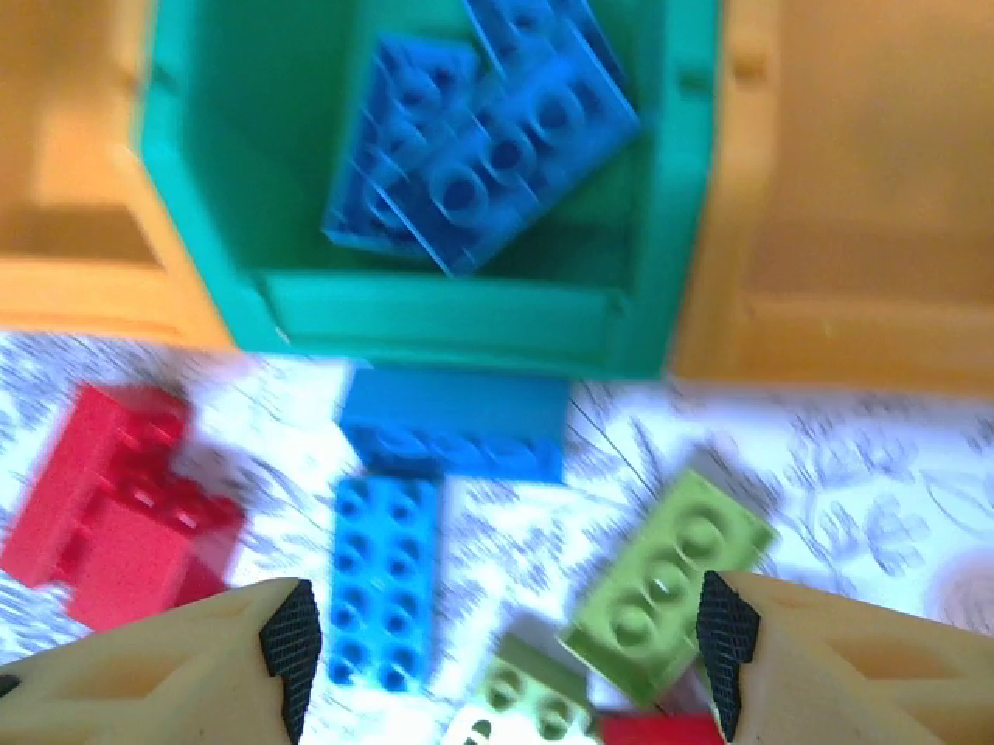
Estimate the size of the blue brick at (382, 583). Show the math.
Real size ≈ 6.0 cm
Edges: (378, 687), (387, 478)
Size in the image = √((387 - 378)² + (687 - 478)²) = 209 px
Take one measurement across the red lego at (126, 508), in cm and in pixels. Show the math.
Real size ≈ 6.2 cm
Edges: (43, 467), (228, 560)
Size in the image = √((228 - 43)² + (560 - 467)²) = 207 px
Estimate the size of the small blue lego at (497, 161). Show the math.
Real size ≈ 6.3 cm
Edges: (414, 233), (605, 71)
Size in the image = √((605 - 414)² + (233 - 71)²) = 250 px
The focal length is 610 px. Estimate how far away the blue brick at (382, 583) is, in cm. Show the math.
Distance from the camera = focal length · real size / size in the image = 610 · 6.0 / 209 = 17.5 cm
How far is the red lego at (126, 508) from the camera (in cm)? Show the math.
Distance from the camera = focal length · real size / size in the image = 610 · 6.2 / 207 = 18.3 cm
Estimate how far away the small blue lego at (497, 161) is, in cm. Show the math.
Distance from the camera = focal length · real size / size in the image = 610 · 6.3 / 250 = 15.4 cm
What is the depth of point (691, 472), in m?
0.174
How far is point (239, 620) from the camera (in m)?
0.075
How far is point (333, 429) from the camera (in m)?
0.204
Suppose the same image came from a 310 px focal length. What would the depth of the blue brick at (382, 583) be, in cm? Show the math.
Distance from the camera = focal length · real size / size in the image = 310 · 6.0 / 209 = 8.9 cm
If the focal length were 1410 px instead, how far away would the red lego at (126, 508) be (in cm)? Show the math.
Distance from the camera = focal length · real size / size in the image = 1410 · 6.2 / 207 = 42.2 cm
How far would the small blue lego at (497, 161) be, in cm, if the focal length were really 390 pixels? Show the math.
Distance from the camera = focal length · real size / size in the image = 390 · 6.3 / 250 = 9.8 cm
